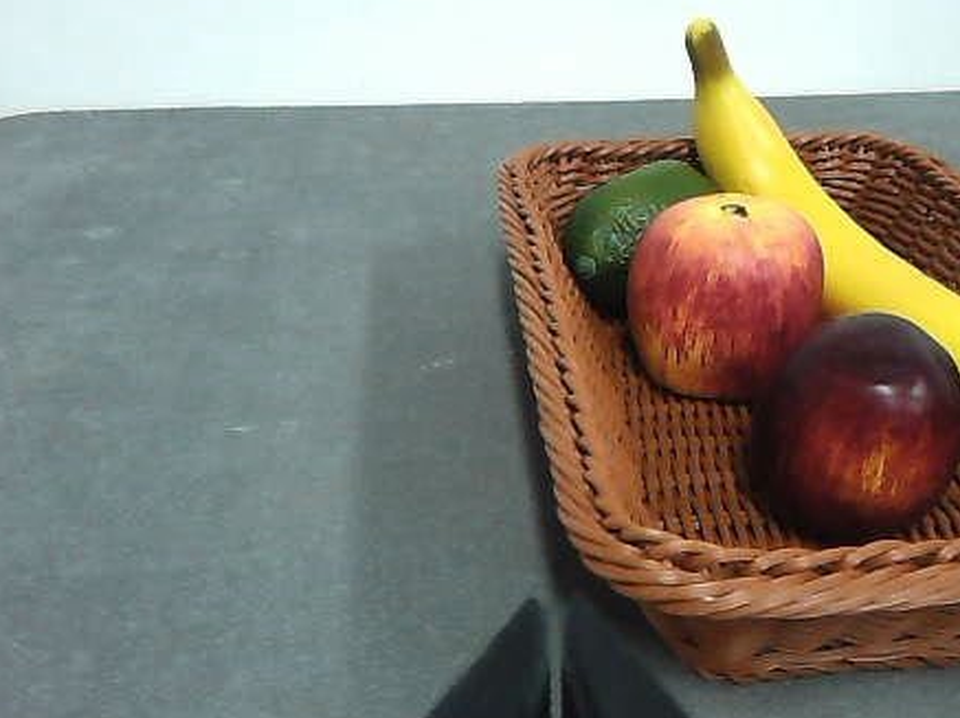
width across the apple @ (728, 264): 0.067 m
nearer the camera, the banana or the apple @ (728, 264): the apple
